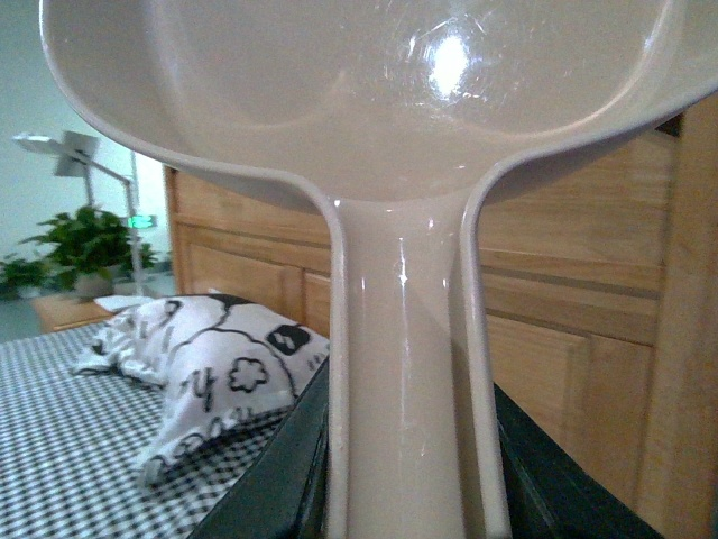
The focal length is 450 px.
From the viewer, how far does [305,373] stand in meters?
0.745

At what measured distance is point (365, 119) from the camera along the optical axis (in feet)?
0.539

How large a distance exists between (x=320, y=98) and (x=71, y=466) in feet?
2.339

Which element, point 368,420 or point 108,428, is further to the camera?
point 108,428

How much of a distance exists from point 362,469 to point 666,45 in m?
0.159

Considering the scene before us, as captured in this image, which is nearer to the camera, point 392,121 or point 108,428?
point 392,121

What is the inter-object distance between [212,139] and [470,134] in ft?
0.312

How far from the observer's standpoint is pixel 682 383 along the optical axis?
0.480 meters

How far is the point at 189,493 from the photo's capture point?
1.937 ft

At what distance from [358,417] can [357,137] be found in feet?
0.364

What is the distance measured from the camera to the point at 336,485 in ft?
0.216

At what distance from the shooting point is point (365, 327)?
8.8 centimetres

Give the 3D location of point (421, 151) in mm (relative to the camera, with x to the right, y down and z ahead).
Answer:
(22, -44, 156)

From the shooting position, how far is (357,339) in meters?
0.087

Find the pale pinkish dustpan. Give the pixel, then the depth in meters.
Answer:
[381,101], 0.164 meters

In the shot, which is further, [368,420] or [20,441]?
[20,441]

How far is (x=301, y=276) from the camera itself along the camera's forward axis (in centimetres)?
88.3

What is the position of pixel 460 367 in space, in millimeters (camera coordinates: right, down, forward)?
(19, 17, 83)
